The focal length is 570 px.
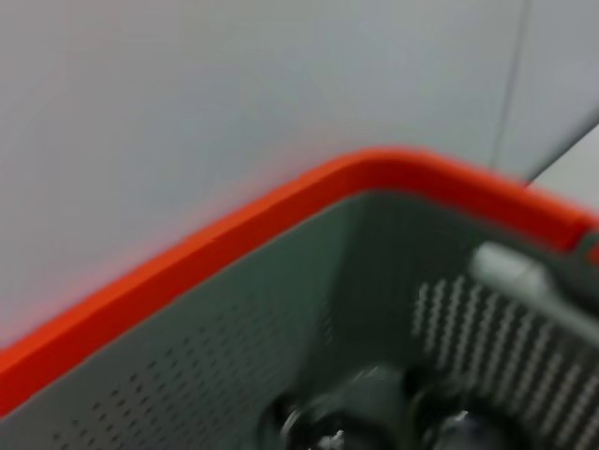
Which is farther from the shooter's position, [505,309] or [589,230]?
[505,309]

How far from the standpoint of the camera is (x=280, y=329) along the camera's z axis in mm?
337

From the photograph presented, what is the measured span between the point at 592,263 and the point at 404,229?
0.099 m

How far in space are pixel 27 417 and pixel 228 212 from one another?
0.124 metres

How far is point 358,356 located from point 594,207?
0.302 meters

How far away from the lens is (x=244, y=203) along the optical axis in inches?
11.35

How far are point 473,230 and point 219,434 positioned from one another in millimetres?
194

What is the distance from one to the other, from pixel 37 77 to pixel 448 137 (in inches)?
11.83

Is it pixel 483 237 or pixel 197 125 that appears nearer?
pixel 197 125

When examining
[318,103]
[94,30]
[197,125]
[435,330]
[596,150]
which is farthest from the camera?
[596,150]

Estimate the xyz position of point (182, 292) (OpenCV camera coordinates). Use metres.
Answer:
(-0.052, 0.030, 0.265)

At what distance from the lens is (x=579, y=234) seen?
0.263 m

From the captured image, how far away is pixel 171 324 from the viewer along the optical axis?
0.270 m

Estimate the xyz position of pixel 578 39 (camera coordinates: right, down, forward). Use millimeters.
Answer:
(250, -165, 504)

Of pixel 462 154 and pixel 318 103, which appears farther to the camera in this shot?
pixel 462 154

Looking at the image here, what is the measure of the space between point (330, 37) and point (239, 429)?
9.53 inches

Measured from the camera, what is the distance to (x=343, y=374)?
0.410 metres

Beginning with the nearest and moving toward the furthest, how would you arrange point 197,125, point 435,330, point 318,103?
point 197,125, point 318,103, point 435,330

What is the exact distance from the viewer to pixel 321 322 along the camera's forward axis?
0.365m

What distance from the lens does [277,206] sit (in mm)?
282

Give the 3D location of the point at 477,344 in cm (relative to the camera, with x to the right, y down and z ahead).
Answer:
(11.2, 7.0, 34.7)

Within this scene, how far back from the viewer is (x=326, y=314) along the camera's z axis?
0.362 meters

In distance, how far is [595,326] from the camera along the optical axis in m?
0.289
